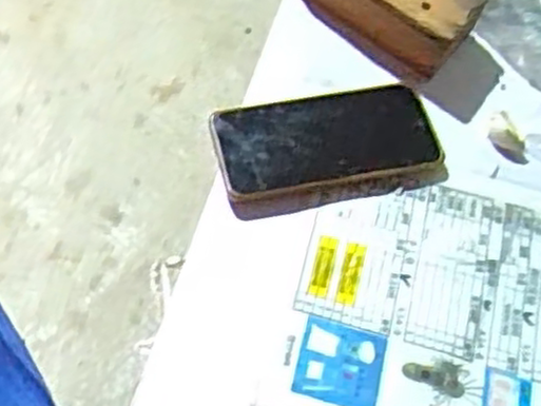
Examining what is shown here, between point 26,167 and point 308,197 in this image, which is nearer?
point 308,197

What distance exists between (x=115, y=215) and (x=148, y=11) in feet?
1.447

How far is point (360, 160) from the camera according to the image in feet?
1.898

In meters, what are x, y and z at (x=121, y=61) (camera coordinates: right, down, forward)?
(-0.287, -0.273, 1.501)

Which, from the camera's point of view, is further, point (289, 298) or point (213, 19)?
point (213, 19)

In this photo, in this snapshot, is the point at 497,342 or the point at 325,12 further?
the point at 325,12

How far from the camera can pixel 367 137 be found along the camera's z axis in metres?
0.586

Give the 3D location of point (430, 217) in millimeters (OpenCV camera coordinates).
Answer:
(112, 10, 571)

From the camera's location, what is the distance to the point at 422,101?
611 mm

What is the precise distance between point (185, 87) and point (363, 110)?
0.907 m

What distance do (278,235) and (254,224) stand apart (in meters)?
0.019

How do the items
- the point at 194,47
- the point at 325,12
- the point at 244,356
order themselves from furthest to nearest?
1. the point at 194,47
2. the point at 325,12
3. the point at 244,356

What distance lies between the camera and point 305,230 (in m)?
0.559

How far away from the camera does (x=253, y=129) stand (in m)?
0.579

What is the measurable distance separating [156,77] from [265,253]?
39.25 inches

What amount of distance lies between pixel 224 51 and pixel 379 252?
1.026 metres

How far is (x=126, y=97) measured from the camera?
1471mm

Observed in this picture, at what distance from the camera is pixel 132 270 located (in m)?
1.320

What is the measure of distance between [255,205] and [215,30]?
3.413 feet

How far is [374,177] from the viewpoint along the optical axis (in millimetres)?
576

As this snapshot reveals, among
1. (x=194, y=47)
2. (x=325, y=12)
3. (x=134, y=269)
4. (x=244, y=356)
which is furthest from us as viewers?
(x=194, y=47)

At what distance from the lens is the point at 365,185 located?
0.575 meters

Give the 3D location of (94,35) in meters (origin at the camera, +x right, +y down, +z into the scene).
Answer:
(-0.345, -0.329, 1.515)
